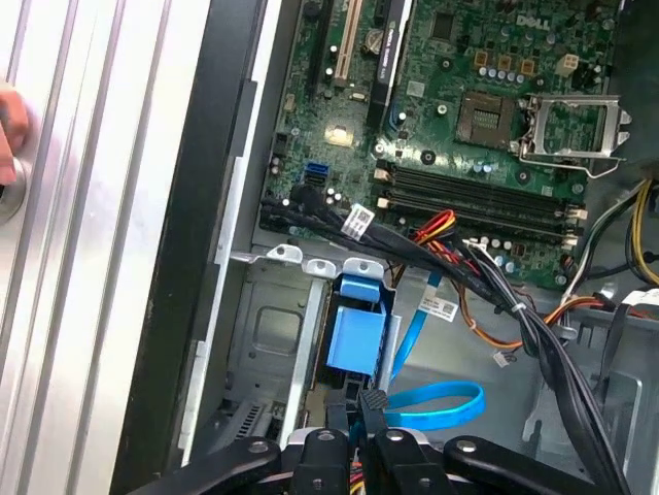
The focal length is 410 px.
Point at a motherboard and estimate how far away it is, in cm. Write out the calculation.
Pixel: (426, 107)
Opposite edges: (286, 81), (614, 151)
Size in the image = sqrt((614 - 286)^2 + (151 - 81)^2) = 335 px
Physical size: about 24.9 cm
Distance from the camera = focal length * physical size / size in the image = 410 * 24.9 / 335 = 30.5 cm
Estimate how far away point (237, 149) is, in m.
0.167
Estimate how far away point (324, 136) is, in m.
0.320
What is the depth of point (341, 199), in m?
0.318
